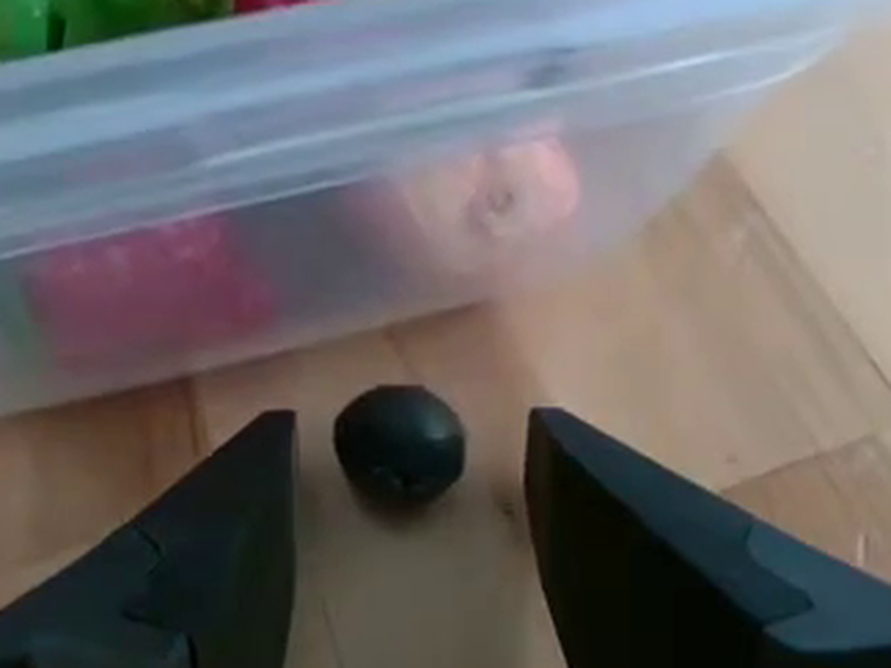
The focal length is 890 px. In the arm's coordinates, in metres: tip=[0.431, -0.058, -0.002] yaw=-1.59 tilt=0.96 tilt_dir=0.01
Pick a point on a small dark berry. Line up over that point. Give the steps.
Small dark berry: pixel (400, 449)
Where the gripper would land: (425, 446)
Offset right in the picture ≈ -0.003 m
Offset up in the picture ≈ -0.002 m
Picture right, in the arm's axes = (cos(yaw), sin(yaw)) = (cos(-1.59), sin(-1.59)) = (-0.019, -1.000)
Picture up, in the arm's axes = (-sin(yaw), cos(yaw)) = (1.000, -0.019)
Move = offset right * picture right + offset up * picture up = -0.003 * (-0.019, -1.000) + (-0.002) * (1.000, -0.019) = (-0.002, 0.003) m
New position = tip + move = (0.431, -0.058) + (-0.002, 0.003) = (0.429, -0.055) m
Length of the move = sqrt((-0.002)^2 + 0.003^2) = 0.004 m
Lined up to begin with (within 0.02 m)? 0.004 < 0.02, so yes
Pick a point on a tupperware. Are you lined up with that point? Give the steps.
Tupperware: pixel (598, 1)
Where the gripper would land: (425, 446)
Offset right in the picture ≈ 0.012 m
Offset up in the picture ≈ 0.010 m
Picture right, in the arm's axes = (cos(yaw), sin(yaw)) = (cos(-1.59), sin(-1.59)) = (-0.019, -1.000)
Picture up, in the arm's axes = (-sin(yaw), cos(yaw)) = (1.000, -0.019)
Move = offset right * picture right + offset up * picture up = 0.012 * (-0.019, -1.000) + 0.010 * (1.000, -0.019) = (0.010, -0.012) m
New position = tip + move = (0.431, -0.058) + (0.010, -0.012) = (0.441, -0.070) m
Length of the move = sqrt(0.010^2 + (-0.012)^2) = 0.016 m
Lined up (within 0.02 m)? 0.016 < 0.02, so yes
